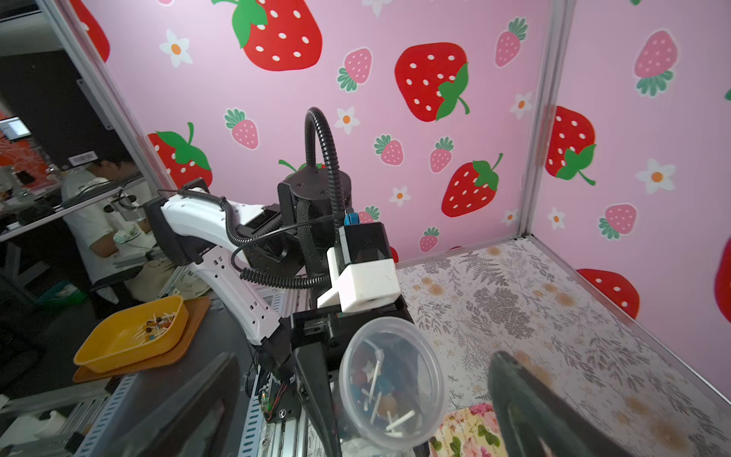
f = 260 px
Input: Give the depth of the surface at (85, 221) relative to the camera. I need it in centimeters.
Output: 110.4cm
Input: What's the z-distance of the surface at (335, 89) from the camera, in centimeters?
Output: 61.8cm
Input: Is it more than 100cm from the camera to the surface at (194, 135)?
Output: no
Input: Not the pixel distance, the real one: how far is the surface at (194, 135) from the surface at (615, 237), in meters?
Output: 1.025m
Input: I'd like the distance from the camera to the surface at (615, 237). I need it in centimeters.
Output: 58.7cm
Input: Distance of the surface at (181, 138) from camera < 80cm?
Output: yes
